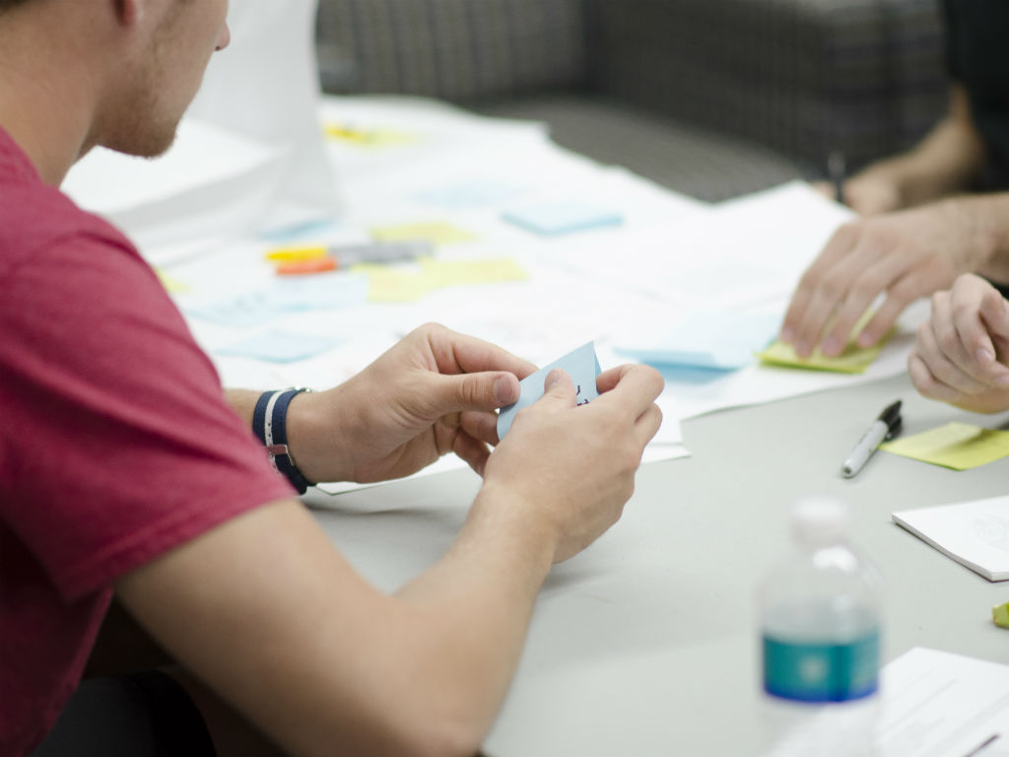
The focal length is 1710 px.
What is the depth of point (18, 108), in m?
0.843
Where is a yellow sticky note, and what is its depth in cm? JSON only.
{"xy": [436, 277], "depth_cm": 127.7}
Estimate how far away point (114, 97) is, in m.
0.872
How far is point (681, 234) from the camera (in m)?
1.341
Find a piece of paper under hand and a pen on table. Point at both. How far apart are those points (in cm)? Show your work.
Piece of paper under hand: pixel (830, 364), depth: about 109.3 cm
Pen on table: pixel (345, 255), depth: about 132.9 cm
Offset across the image: about 34.2 cm
Depth offset = 132.9 - 109.3 = 23.6 cm
Straight-line distance = sqrt(offset across the image^2 + depth offset^2) = sqrt(34.2^2 + 23.6^2) = 41.6 cm
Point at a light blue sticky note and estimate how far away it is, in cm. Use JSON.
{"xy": [706, 340], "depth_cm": 111.8}
